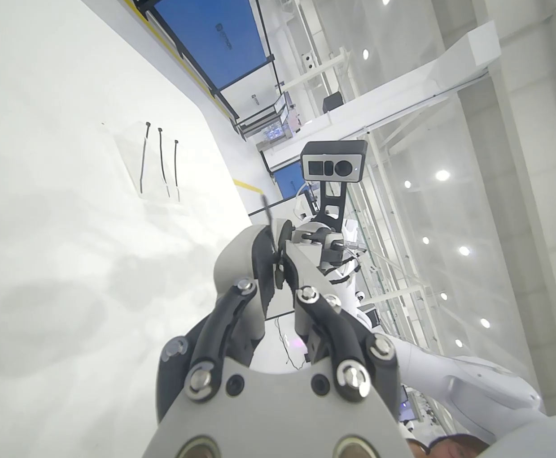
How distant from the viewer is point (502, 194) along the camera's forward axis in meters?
2.547

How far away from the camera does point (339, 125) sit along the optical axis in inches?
125.95

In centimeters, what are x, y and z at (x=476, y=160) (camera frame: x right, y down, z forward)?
(268.7, -93.7, 277.6)

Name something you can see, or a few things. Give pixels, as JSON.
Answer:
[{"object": "zip tie", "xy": [266, 211]}, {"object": "clear sheet", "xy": [129, 149]}]

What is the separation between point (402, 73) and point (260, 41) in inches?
93.02

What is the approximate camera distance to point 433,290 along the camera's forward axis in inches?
166.14

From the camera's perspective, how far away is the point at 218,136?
8.389ft

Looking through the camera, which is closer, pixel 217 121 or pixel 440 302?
pixel 217 121

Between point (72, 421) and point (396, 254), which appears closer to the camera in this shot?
point (72, 421)

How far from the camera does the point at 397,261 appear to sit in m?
4.832

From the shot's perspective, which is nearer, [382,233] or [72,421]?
[72,421]

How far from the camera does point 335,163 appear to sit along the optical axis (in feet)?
0.699

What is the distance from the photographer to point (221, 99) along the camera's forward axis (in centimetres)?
299.2

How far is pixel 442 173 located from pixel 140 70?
4.231 meters

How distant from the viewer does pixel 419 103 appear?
9.472ft

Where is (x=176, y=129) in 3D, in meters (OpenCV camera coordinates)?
(-0.225, -0.218, 0.457)

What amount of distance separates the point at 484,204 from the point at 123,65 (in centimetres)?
398.8

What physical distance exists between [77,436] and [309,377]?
197 mm
